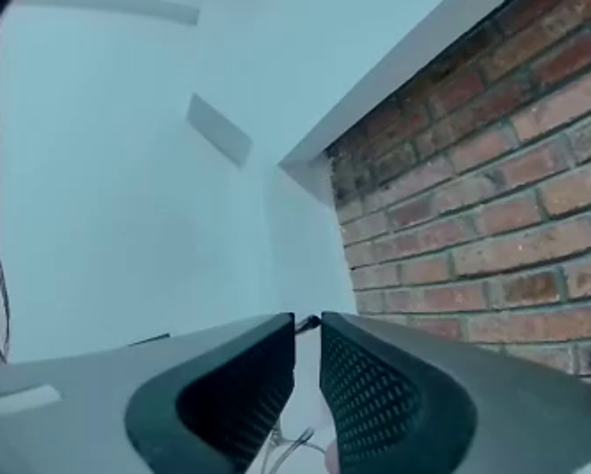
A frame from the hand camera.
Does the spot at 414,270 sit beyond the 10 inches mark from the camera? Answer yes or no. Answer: Yes
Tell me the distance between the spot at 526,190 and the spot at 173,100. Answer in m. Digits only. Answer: 0.911
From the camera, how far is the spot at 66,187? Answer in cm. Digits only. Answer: 57.7
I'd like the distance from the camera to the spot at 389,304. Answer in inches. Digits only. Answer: 23.3
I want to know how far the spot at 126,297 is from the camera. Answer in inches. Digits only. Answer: 23.8
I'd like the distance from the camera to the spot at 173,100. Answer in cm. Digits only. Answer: 72.6
